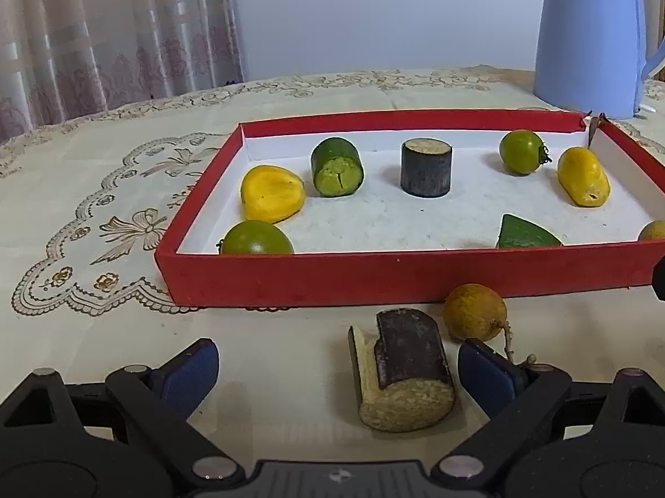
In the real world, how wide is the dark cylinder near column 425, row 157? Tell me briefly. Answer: 1.3 inches or so.
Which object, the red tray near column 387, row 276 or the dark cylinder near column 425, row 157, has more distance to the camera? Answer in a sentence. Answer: My answer is the dark cylinder.
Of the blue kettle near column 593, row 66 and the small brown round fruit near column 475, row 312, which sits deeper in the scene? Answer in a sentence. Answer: The blue kettle is farther.
